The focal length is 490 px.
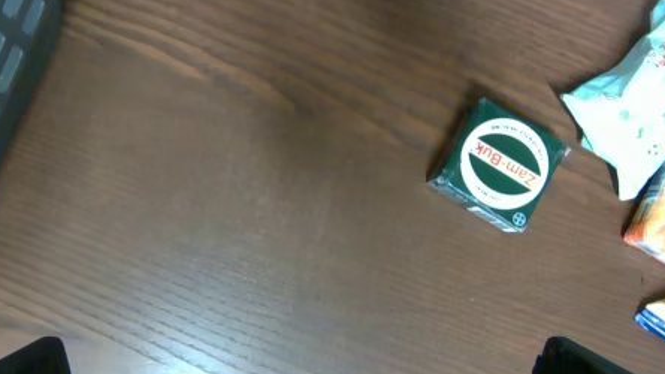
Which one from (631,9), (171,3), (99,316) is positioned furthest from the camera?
(631,9)

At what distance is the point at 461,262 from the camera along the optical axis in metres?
0.324

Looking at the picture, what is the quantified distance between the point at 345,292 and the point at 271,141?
0.359 feet

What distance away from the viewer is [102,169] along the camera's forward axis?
30.4cm

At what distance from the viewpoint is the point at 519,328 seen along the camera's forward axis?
0.324 metres

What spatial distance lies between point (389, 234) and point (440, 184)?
45mm

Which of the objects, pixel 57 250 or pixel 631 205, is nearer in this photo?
pixel 57 250

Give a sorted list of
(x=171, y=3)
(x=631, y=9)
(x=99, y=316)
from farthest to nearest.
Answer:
(x=631, y=9) > (x=171, y=3) > (x=99, y=316)

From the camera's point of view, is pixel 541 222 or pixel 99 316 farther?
pixel 541 222

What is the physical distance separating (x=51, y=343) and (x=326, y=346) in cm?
23.9

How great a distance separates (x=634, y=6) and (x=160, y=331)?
390mm

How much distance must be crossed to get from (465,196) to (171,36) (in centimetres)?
21.7

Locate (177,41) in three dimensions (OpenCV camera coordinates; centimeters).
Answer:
(-10.4, -9.7, 31.7)

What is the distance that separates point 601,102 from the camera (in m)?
0.311

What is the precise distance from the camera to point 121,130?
1.010 feet

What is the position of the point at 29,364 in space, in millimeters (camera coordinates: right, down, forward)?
(-52, 30, 78)

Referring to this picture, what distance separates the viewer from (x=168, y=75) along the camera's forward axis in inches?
12.38

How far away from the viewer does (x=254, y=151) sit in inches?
12.44

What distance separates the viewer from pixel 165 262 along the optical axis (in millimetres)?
304

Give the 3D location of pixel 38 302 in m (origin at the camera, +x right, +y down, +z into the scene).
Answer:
(-0.187, 0.074, 0.293)

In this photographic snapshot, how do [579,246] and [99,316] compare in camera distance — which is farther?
[579,246]

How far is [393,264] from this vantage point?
1.047 ft

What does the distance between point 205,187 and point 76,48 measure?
126 millimetres
